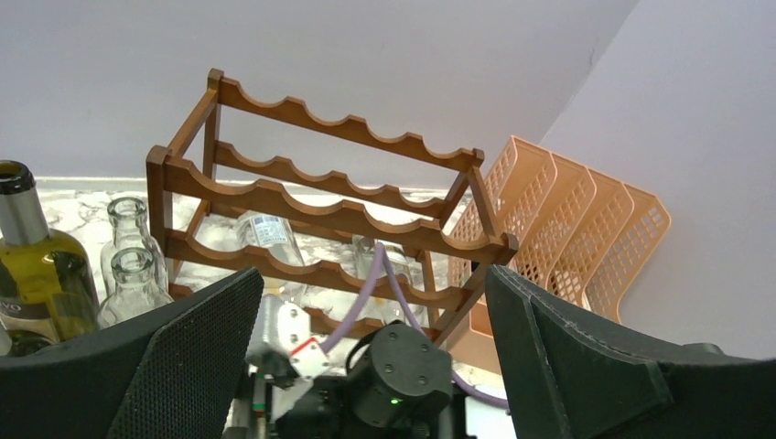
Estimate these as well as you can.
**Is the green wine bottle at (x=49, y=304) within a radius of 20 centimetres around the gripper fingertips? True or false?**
false

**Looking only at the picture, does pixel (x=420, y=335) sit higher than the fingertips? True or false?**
false

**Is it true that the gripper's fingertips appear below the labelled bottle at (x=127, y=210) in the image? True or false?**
true

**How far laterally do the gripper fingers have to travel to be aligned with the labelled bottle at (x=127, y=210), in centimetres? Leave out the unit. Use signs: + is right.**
-22.6

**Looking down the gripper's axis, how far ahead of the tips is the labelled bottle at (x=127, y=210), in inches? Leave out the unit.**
6.1

